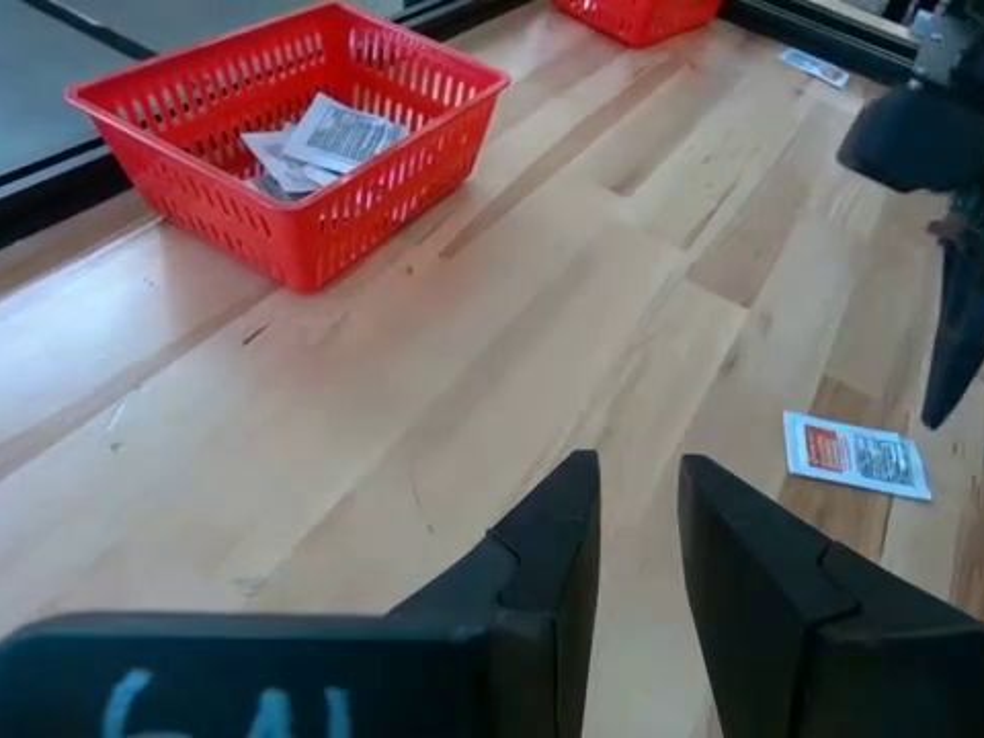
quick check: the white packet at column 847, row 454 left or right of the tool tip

right

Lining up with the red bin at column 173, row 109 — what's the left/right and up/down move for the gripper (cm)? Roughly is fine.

20 centimeters left and 7 centimeters up

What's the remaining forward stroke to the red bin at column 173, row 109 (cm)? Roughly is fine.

22 centimeters

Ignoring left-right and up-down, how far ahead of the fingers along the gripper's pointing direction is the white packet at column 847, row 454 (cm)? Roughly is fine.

16 centimeters

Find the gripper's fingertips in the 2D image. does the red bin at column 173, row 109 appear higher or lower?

higher

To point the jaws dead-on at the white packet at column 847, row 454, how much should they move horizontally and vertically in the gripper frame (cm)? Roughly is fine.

10 centimeters right and 7 centimeters down

